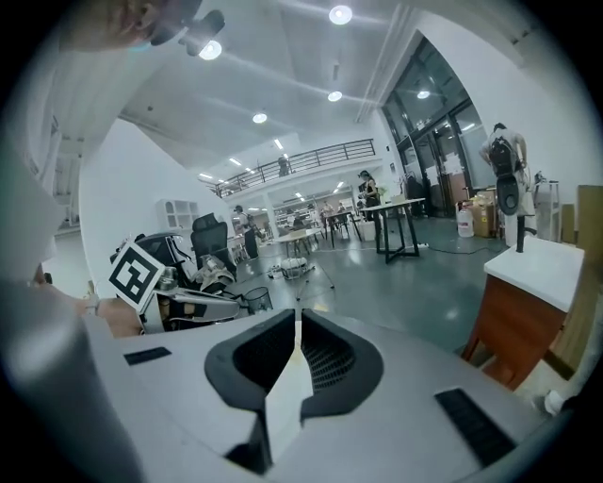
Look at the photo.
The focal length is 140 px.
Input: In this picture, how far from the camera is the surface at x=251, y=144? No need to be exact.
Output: 5.7 m
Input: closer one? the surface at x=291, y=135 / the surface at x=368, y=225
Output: The surface at x=368, y=225
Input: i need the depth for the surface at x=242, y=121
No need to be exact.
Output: 4.4 m
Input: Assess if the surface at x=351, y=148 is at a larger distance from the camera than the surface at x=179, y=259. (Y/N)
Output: Y
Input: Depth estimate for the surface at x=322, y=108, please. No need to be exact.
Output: 4.5 m
